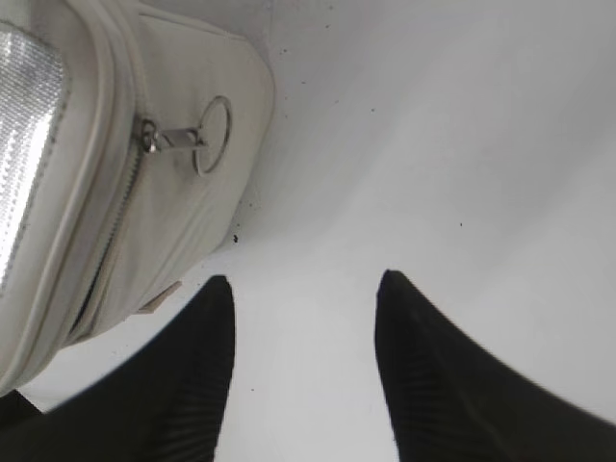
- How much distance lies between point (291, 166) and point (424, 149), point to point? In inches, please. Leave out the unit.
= 2.5
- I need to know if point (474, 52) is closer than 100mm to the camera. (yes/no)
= no
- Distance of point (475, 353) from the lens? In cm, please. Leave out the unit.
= 8.2
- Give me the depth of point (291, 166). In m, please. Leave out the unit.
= 0.232
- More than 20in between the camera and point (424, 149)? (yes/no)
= no
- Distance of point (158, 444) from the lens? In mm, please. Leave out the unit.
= 64
